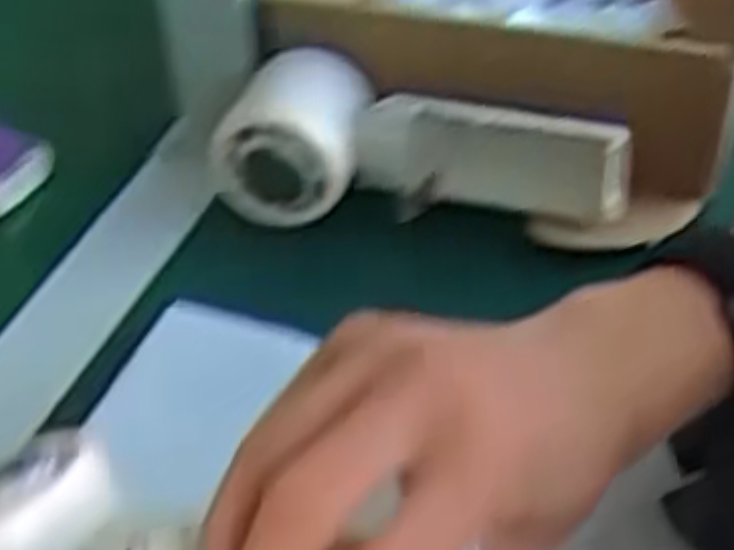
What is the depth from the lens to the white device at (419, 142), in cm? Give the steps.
Opposite edges: (209, 139), (629, 137)
Real size across the line of sight: about 17.6 cm
Apparent size = sqrt((629 - 209)^2 + (139 - 137)^2) = 420 px
Focal length: about 1290 px
Depth = focal length * real size / apparent size = 1290 * 17.6 / 420 = 54.1 cm
